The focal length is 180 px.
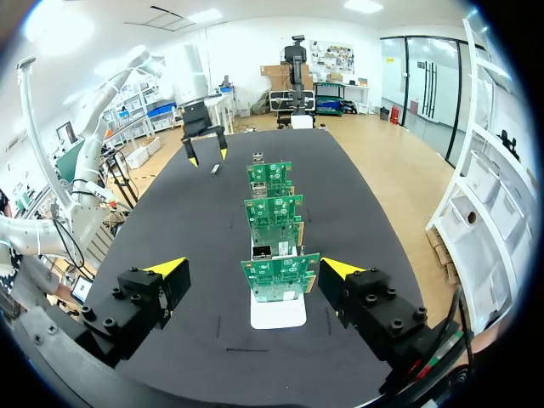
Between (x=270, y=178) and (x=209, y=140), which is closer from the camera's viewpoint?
(x=270, y=178)

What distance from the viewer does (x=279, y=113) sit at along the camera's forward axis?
10.598ft

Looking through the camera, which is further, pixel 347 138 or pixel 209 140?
pixel 347 138

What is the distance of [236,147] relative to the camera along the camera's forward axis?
2.176 ft

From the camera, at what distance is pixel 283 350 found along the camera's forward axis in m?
0.17

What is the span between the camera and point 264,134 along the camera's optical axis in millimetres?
734

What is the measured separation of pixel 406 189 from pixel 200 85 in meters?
1.97

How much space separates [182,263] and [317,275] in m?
0.23

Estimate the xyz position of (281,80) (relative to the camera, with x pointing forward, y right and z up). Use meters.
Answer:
(2.957, 0.405, 2.315)

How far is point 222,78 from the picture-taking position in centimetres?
315.1

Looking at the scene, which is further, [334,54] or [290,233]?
[334,54]

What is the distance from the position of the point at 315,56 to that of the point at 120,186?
4.20 metres

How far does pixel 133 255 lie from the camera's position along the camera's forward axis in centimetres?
32.2

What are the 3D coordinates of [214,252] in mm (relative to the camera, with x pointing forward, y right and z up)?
(321, -87, -101)

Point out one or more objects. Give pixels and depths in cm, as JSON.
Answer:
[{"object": "white holder", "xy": [280, 314], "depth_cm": 21.6}, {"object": "module", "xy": [214, 168], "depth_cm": 54.3}]

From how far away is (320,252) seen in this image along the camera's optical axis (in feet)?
0.96

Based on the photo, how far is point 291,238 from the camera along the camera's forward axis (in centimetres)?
24.1

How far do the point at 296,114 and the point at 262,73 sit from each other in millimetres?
1468
